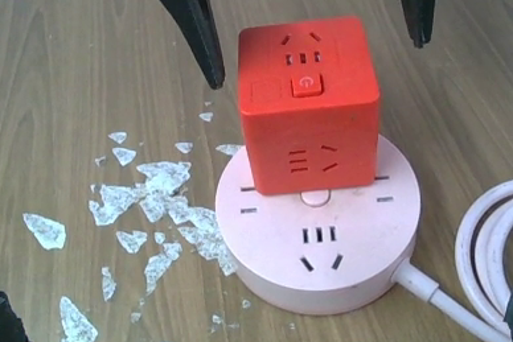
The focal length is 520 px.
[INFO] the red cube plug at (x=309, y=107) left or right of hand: right
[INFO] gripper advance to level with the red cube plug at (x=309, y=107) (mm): 123
